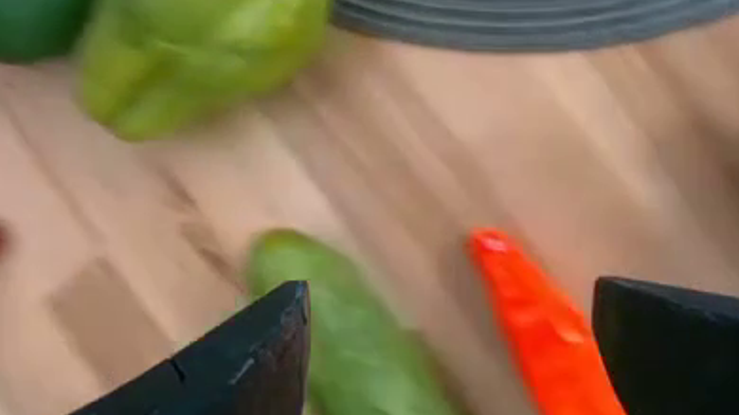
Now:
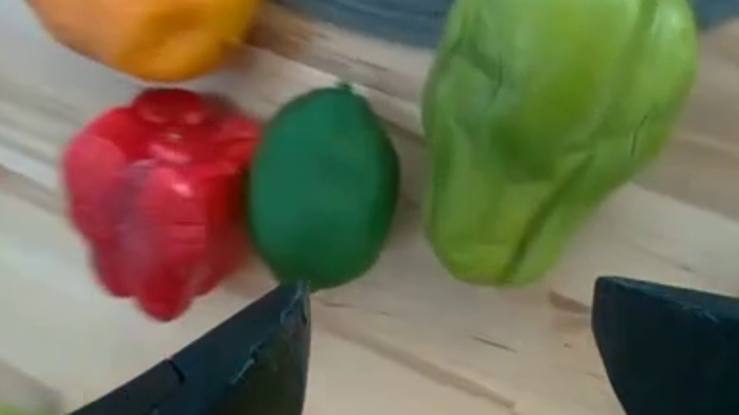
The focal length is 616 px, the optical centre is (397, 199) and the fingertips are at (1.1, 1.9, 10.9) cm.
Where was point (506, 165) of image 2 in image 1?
[123, 26]
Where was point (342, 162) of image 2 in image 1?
out of view
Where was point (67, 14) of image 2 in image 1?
out of view
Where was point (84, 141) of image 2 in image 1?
out of view
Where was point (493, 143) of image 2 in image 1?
[120, 2]
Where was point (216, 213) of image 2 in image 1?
out of view
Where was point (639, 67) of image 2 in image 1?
[245, 7]
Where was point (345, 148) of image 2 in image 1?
out of view
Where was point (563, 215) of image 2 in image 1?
[169, 98]
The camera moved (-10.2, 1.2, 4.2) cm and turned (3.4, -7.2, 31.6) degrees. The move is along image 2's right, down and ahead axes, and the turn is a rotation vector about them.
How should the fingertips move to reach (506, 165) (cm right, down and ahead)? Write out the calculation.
In image 1: (123, 26)
Lens distortion: small
Corrected for the turn = (123, 26) rotated by (-3.4, 7.2, -31.6) degrees = (173, 209)
Disparity in x = 173 - 506 = -333 px
Pixels from centre = 173 - 397 = -224 px
Depth = (focal length · move right - pixels from centre · move ahead) / disparity = (616 · (-10.2) - (-224) · 4.2) / (-333) = (-6283.2 - (-940.8)) / (-333) = -5342.4 / (-333) = 16.0 cm
Right of the camera = (x - centre x) · depth / focal length = (506 - 397) · 16.0 / 616 = 2.8 cm
Down from the camera = (y - centre y) · depth / focal length = (165 - 199) · 16.0 / 616 = -0.9 cm
Offset = (right, down, depth) - fingertips = (2.8, -0.9, 16.0) - (1.1, 1.9, 10.9) = (1.7, -2.8, 5.1) cm
Between the fingers? no
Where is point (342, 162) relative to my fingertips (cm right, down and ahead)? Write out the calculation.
In image 1: out of view, so can't triangulate
Depth ≈ 18.5 cm
Right of the camera = (x - centre x) · depth / focal length = (342 - 397) · 18.5 / 616 = -1.7 cm
Down from the camera = (y - centre y) · depth / focal length = (162 - 199) · 18.5 / 616 = -1.1 cm
Offset = (right, down, depth) - fingertips = (-1.7, -1.1, 18.5) - (1.1, 1.9, 10.9) = (-2.8, -3.0, 7.6) cm
Between the fingers? no
